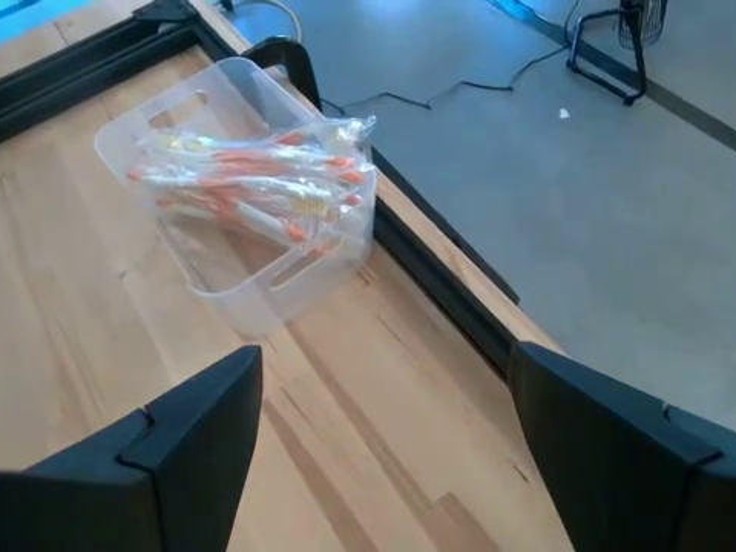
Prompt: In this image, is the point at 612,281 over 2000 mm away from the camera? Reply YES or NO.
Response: NO

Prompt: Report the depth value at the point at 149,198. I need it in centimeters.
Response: Roughly 38.4 cm

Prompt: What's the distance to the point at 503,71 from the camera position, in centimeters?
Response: Roughly 174.9 cm

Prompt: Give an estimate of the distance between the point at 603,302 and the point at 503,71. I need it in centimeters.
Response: Roughly 92.0 cm

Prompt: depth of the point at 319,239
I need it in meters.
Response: Roughly 0.303 m

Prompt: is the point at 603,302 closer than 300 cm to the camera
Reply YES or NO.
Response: YES

